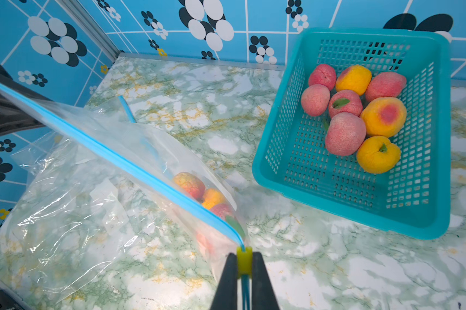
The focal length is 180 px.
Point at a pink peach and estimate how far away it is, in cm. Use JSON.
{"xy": [316, 94], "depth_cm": 38.6}
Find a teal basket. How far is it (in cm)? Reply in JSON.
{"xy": [400, 200], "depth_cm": 29.5}
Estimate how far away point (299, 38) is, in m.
0.406
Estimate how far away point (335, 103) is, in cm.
37.3
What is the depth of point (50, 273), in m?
0.414
